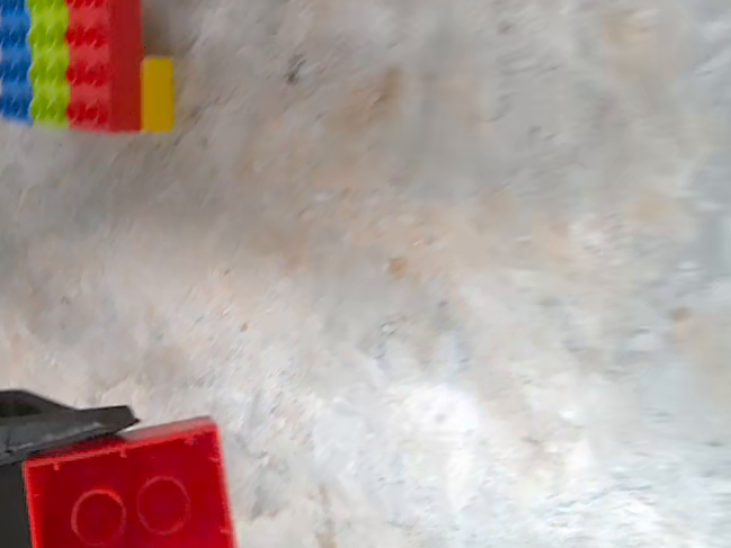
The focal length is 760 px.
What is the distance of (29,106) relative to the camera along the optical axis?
35.9cm

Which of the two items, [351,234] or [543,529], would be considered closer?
[543,529]

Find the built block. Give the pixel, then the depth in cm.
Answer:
[79,54], 33.2 cm

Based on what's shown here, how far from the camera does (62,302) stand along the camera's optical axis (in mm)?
443

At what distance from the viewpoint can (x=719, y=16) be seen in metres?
0.227

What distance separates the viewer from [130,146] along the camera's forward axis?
383 millimetres

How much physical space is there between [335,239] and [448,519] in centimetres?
10.8

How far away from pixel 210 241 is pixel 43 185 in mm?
151

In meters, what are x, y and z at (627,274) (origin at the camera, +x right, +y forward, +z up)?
(0.076, 0.253, 0.001)

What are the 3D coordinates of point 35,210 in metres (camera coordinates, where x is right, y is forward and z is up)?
(-0.210, 0.446, 0.036)

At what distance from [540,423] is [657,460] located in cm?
3.6

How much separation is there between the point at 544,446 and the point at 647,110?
10.8 cm

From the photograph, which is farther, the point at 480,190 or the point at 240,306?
the point at 240,306

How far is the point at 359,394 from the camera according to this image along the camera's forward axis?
320 millimetres

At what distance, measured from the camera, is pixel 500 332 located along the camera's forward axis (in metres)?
0.280

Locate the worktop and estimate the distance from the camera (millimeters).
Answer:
(568, 323), 266 millimeters

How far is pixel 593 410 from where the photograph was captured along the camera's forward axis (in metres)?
0.267

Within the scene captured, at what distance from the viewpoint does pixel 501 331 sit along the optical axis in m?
0.279
